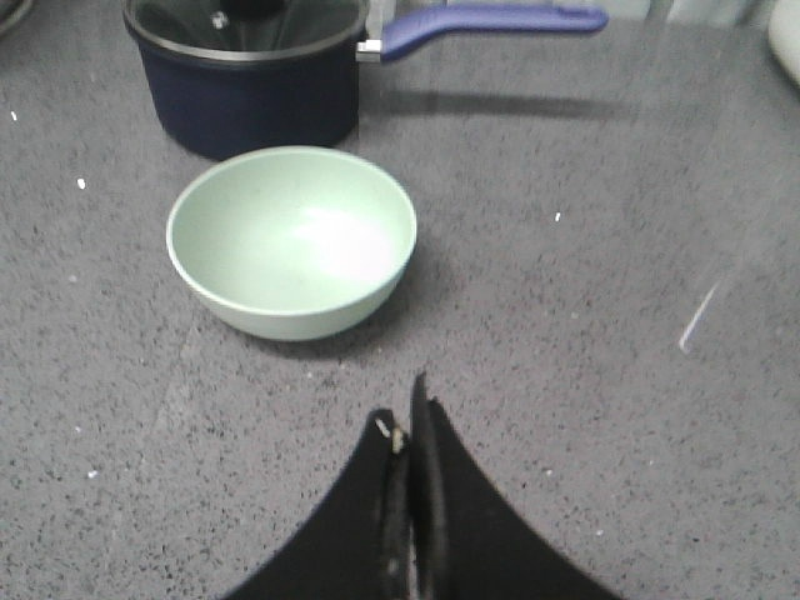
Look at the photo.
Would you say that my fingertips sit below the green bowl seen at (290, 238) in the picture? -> yes
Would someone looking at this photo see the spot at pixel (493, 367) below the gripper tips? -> no
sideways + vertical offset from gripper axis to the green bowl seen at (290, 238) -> left by 73 mm and down by 39 mm
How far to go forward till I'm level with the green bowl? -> about 283 mm
